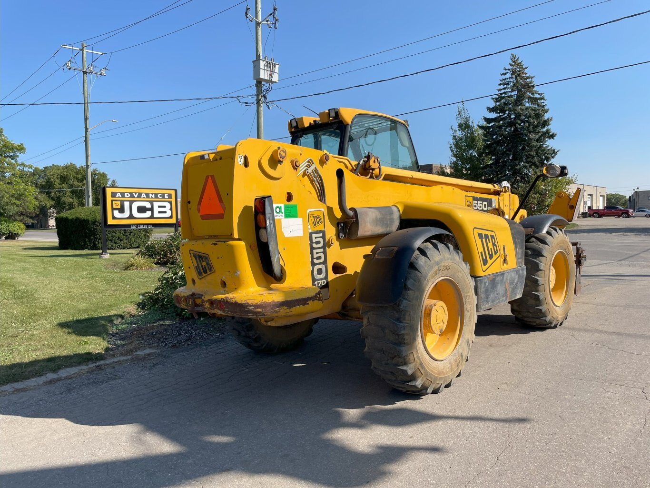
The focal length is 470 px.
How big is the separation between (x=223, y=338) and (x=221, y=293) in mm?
2658

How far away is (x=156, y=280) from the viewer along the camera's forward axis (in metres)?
10.8

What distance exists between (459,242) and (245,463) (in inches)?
115

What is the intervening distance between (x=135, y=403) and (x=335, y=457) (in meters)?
2.05

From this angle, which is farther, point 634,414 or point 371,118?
point 371,118

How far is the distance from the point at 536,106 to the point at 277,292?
121ft

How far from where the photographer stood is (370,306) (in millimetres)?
3809

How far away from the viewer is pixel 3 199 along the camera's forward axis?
33.0 m

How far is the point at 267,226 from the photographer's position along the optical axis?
12.2 feet

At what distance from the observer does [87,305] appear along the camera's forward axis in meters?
8.12

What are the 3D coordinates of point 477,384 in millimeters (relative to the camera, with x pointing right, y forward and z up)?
(1408, 4297, -1296)

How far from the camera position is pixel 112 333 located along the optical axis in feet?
21.7

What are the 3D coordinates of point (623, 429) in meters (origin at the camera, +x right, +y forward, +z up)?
(2.14, 3.35, -1.33)

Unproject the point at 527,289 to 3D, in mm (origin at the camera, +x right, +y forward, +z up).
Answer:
(2553, 5867, -576)

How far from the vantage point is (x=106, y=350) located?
228 inches

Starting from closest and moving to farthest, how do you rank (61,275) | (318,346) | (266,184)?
(266,184) → (318,346) → (61,275)

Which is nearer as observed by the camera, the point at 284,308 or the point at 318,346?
the point at 284,308

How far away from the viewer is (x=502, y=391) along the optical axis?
4105 mm

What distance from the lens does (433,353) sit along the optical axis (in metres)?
4.25

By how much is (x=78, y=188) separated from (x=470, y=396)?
75913 millimetres

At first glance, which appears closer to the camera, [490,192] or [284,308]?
[284,308]

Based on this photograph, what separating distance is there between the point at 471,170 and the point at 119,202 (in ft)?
89.2

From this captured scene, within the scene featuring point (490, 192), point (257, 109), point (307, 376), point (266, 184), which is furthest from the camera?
point (257, 109)
